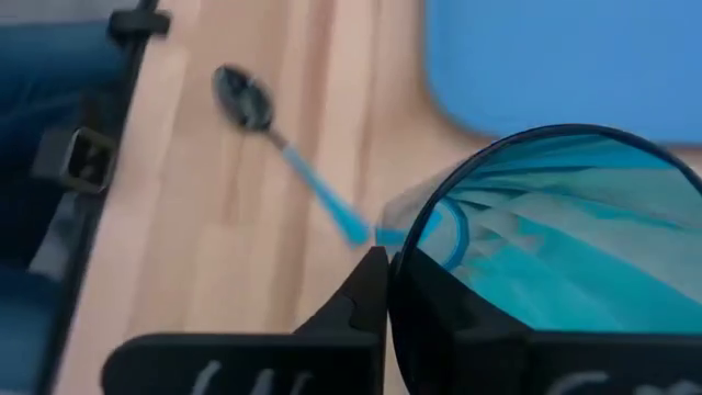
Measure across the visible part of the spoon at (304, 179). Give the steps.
Physical span ≈ 18.9 cm
Edges: (220, 68), (355, 246)
Span in the image = √((355 - 220)² + (246 - 68)²) = 223 px
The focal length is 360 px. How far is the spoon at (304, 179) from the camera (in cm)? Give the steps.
Depth = focal length · physical span / span in the image = 360 · 18.9 / 223 = 30.5 cm
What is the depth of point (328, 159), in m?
0.318
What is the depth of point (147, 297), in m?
0.288
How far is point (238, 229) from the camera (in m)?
0.302
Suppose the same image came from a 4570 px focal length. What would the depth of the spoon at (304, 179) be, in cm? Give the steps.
Depth = focal length · physical span / span in the image = 4570 · 18.9 / 223 = 387.3 cm
